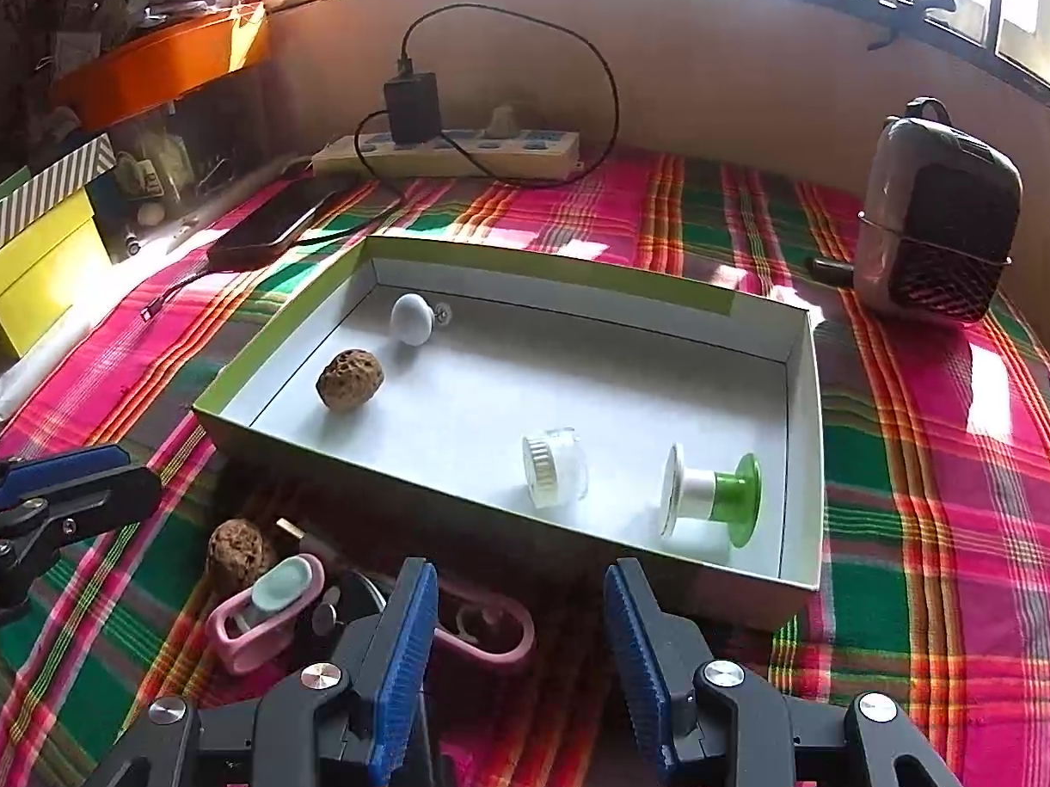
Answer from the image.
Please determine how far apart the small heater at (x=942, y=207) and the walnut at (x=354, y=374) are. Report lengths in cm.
33.2 centimeters
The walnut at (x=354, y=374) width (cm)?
3.0 centimeters
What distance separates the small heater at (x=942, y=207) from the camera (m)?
0.208 meters
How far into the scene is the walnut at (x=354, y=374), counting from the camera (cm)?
21.7 centimeters
